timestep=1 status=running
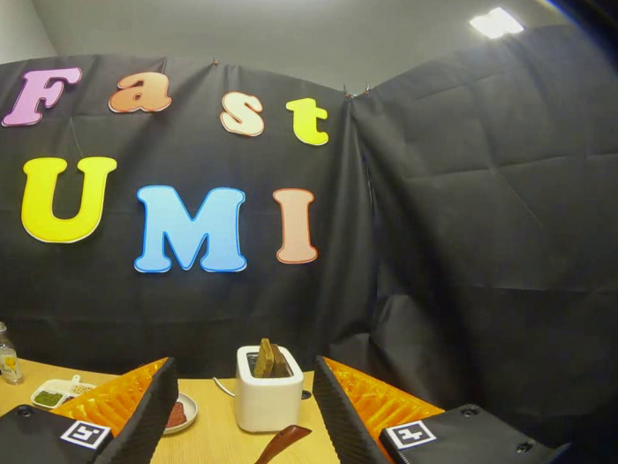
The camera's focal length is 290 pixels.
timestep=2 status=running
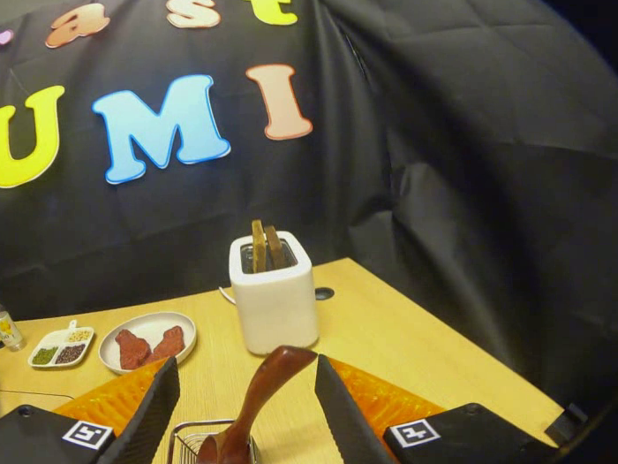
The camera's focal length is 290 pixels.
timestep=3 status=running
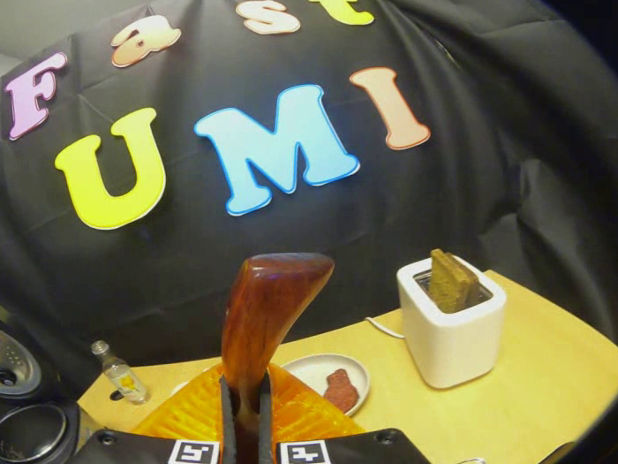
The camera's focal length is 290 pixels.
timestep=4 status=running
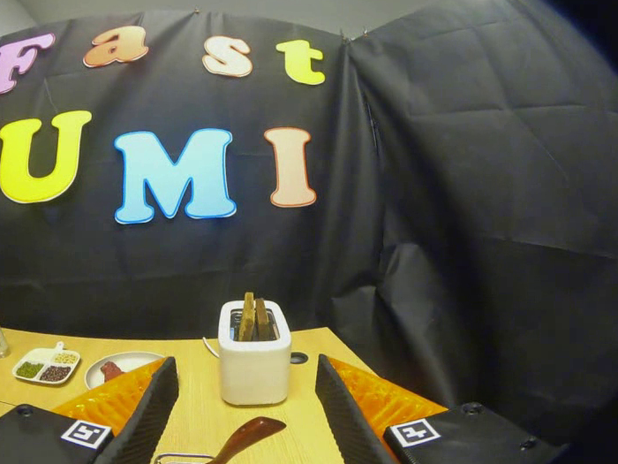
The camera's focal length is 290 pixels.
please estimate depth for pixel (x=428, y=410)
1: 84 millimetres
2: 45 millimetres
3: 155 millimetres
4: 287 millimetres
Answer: 1: 84 millimetres
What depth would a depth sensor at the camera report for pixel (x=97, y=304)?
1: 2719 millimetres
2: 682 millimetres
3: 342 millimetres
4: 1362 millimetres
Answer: 2: 682 millimetres
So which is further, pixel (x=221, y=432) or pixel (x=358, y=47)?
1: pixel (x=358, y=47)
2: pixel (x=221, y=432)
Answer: 1: pixel (x=358, y=47)
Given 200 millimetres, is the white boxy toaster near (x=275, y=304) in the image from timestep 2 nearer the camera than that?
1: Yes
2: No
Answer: 2: No
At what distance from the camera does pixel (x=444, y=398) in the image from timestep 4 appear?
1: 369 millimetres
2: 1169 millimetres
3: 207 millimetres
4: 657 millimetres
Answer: 4: 657 millimetres
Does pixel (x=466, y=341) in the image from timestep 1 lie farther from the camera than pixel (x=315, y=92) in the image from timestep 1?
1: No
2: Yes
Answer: 1: No
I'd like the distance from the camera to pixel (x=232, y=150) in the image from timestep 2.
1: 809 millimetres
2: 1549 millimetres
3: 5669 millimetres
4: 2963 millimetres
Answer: 1: 809 millimetres
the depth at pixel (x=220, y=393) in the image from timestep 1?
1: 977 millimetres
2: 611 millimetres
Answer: 2: 611 millimetres
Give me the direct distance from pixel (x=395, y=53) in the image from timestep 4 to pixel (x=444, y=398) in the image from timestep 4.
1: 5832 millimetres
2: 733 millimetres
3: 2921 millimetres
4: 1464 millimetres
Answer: 4: 1464 millimetres
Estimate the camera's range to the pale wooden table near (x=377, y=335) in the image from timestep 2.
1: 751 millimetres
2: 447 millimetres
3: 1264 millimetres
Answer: 2: 447 millimetres
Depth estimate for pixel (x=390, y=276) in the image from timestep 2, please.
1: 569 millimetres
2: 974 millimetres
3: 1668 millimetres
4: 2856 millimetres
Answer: 2: 974 millimetres
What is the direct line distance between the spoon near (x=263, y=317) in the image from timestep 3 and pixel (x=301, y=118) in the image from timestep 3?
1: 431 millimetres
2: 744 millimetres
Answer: 2: 744 millimetres
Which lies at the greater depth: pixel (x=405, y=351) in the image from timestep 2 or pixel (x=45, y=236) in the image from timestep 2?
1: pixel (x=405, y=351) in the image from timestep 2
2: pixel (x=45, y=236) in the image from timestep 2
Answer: 2: pixel (x=45, y=236) in the image from timestep 2
